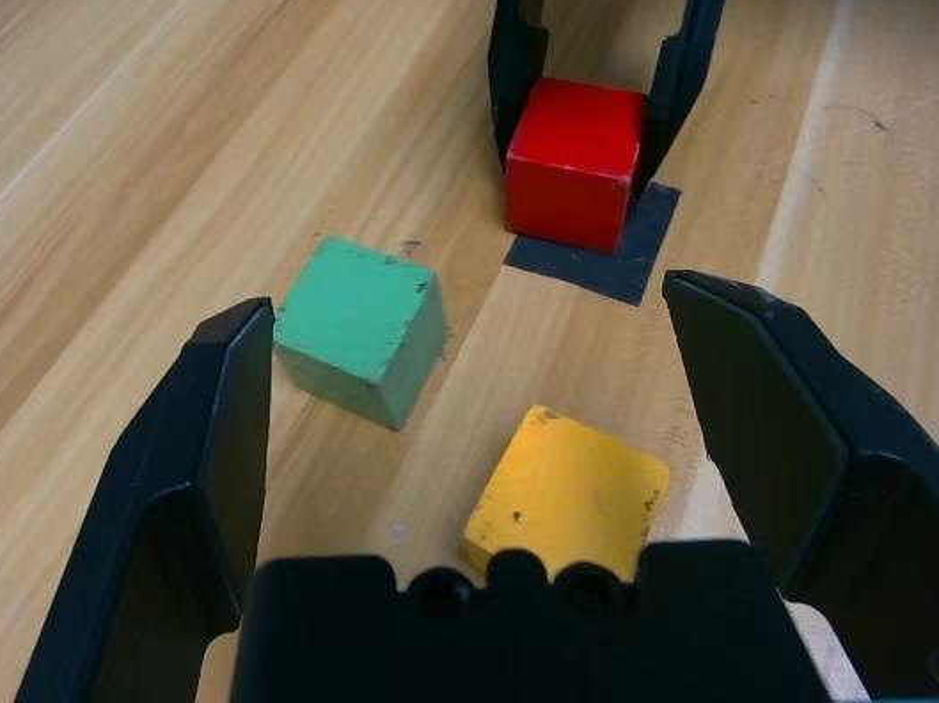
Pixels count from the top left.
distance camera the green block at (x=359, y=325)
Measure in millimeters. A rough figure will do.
211 millimeters
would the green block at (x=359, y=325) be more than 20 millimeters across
yes
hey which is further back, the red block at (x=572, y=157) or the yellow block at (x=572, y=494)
the red block
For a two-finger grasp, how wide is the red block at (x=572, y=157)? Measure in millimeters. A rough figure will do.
40 millimeters
